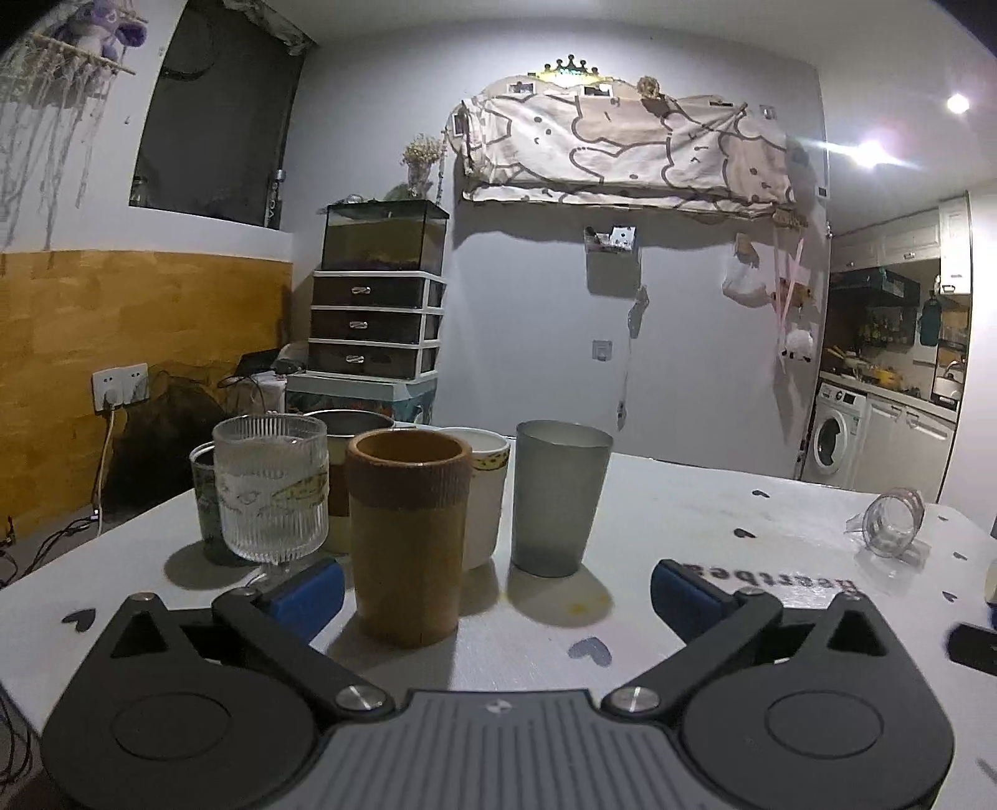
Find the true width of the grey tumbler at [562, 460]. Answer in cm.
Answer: 6.4 centimetres.
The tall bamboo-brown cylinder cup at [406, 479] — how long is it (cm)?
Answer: 13.2 centimetres.
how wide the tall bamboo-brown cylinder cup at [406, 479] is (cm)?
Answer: 6.3 centimetres.
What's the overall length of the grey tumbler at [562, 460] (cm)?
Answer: 12.3 centimetres.
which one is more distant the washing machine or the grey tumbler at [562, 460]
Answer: The washing machine.
